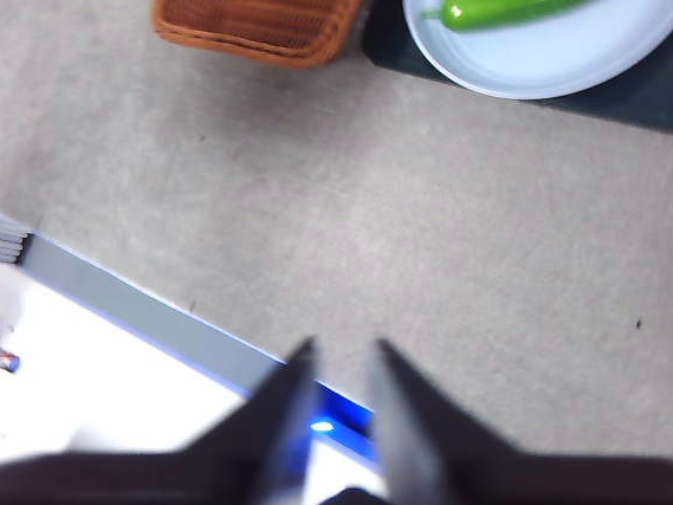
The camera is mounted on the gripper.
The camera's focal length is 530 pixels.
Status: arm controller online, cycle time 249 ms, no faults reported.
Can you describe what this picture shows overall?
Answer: A grey surface is seen from above, with part of an orange-brown woven basket and a pale plate holding something green along the top edge. Blurry dark gripper fingers reach in at the bottom, with a shiny blue object between them. A very bright white area with a grey border fills the lower left.
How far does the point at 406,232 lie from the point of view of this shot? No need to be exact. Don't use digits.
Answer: sixteen inches
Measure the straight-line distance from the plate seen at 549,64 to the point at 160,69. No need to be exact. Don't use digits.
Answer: fourteen inches
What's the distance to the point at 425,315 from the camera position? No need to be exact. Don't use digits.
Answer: fifteen inches
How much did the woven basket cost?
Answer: The photo doesn't show what the basket cost, so I can't tell.
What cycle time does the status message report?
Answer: The reported cycle time is 249 ms.
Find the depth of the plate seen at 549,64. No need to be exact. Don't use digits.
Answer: fifteen inches
